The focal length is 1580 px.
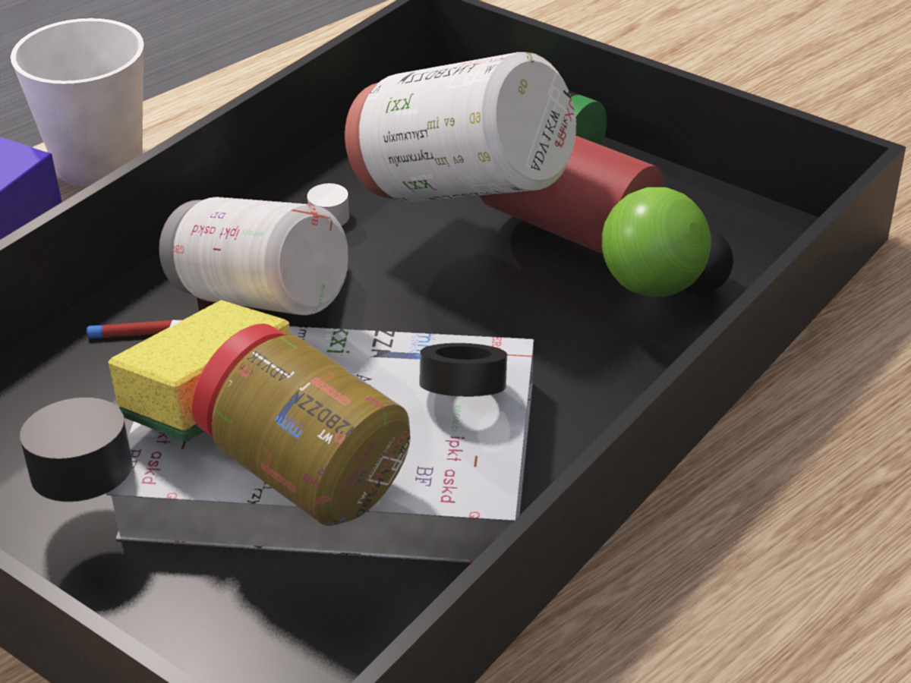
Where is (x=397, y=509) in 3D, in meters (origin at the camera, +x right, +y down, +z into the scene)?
(-0.031, 0.089, 0.839)

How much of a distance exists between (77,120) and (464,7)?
0.305m

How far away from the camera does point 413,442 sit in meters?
0.878

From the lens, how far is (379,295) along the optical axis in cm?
103.9

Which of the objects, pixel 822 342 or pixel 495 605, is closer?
pixel 495 605

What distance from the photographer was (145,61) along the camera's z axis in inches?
58.80

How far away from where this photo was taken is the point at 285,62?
1283mm

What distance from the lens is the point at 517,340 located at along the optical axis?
37.24 inches

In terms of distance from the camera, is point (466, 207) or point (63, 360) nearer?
point (63, 360)

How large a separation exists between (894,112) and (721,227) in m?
0.215

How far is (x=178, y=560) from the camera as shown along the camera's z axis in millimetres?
861

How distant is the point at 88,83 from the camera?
108.1cm

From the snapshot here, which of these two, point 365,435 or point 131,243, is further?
point 131,243

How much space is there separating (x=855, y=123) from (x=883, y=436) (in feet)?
1.150

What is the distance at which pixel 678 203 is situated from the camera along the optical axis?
963mm

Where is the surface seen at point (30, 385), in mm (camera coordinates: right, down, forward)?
(-262, 27, 975)

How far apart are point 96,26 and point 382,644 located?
55.6 cm
